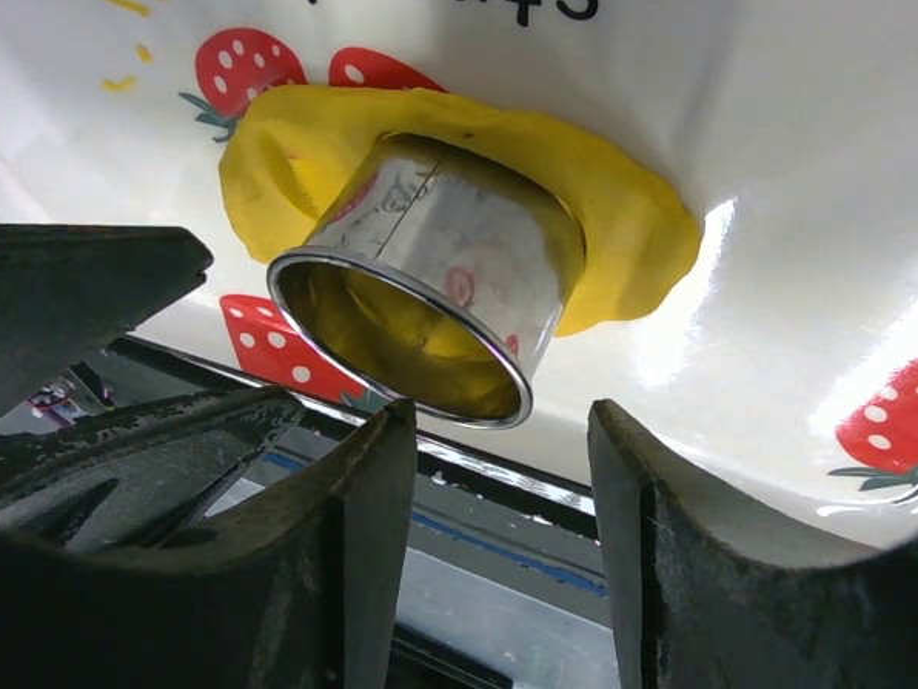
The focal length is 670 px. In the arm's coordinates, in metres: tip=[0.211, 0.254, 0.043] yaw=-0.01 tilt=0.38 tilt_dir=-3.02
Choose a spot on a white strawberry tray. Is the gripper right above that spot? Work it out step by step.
White strawberry tray: at (881, 104)
Where the gripper would land: (501, 409)
Offset right in the picture ≈ 0.052 m
Offset up in the picture ≈ 0.067 m
Picture right, in the arm's axes = (cos(yaw), sin(yaw)) = (cos(-0.01), sin(-0.01)) = (1.000, -0.010)
Picture up, in the arm's axes = (-sin(yaw), cos(yaw)) = (0.010, 1.000)
Move = offset right · picture right + offset up · picture up = 0.052 · (1.000, -0.010) + 0.067 · (0.010, 1.000) = (0.053, 0.066) m
Target = tip + move = (0.211, 0.254) + (0.053, 0.066) = (0.264, 0.320) m
Distance to move = √(0.053² + 0.066²) = 0.085 m
Lined up (within 0.02 m)? 0.085 ≥ 0.02, so no
